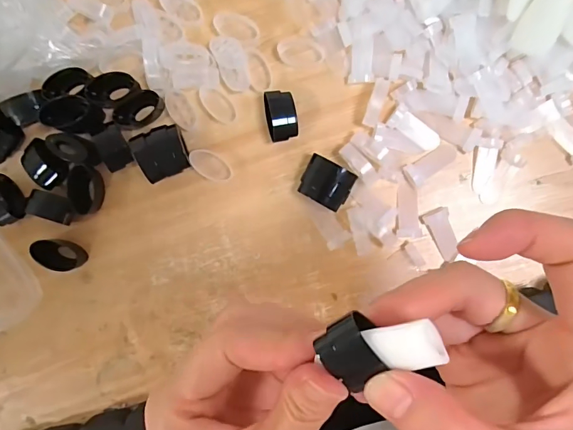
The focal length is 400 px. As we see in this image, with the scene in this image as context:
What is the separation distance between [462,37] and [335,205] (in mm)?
141

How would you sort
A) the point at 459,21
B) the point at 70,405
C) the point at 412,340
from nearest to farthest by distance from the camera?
the point at 412,340
the point at 459,21
the point at 70,405

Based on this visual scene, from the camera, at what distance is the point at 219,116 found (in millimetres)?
287

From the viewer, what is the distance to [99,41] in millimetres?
274

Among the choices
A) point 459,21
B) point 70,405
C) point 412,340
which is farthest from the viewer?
point 70,405

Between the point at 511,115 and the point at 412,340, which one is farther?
the point at 511,115

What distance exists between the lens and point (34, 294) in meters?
0.294

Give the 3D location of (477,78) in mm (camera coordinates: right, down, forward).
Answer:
(128, -91, 270)

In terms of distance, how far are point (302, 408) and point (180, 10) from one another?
0.271 metres

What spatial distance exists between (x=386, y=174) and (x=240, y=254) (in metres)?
0.119

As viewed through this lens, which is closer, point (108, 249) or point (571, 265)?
point (571, 265)

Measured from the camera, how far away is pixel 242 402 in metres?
0.189

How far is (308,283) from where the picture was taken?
0.294 metres

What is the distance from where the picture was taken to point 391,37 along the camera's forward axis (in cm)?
27.7

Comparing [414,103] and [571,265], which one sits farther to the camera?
[414,103]

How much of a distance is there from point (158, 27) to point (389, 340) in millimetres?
260

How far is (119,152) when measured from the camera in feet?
0.927

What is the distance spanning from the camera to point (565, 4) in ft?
0.807

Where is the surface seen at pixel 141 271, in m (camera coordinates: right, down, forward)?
(-0.106, 0.042, 0.297)

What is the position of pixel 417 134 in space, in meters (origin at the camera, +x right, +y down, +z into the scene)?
(0.092, -0.056, 0.281)

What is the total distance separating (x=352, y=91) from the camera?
28.6 cm

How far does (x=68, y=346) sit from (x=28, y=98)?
180mm
